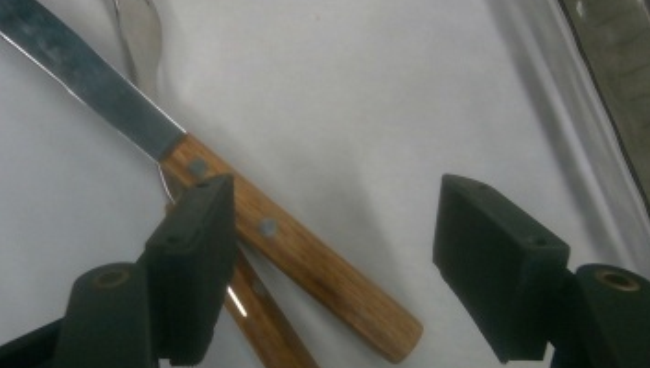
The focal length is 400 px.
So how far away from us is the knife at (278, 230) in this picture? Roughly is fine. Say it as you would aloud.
twelve centimetres
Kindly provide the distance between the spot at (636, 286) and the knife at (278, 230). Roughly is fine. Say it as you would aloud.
eight centimetres
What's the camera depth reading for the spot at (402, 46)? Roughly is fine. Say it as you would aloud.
fifteen centimetres
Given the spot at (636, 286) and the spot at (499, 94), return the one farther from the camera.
the spot at (499, 94)
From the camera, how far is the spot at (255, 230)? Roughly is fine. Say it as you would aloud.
twelve centimetres
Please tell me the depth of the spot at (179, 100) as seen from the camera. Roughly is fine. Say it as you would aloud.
thirteen centimetres
